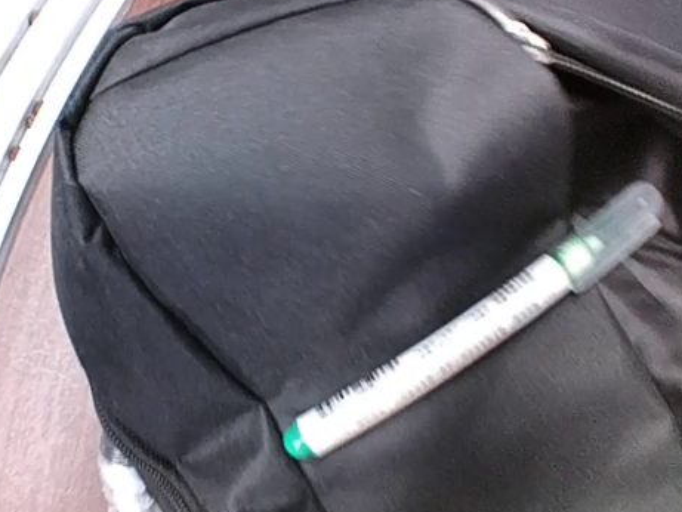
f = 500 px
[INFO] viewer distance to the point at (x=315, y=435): 13.3 cm
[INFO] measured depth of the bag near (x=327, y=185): 10.5 cm
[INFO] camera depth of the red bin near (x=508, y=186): red bin not found
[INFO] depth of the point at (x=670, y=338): 14.0 cm
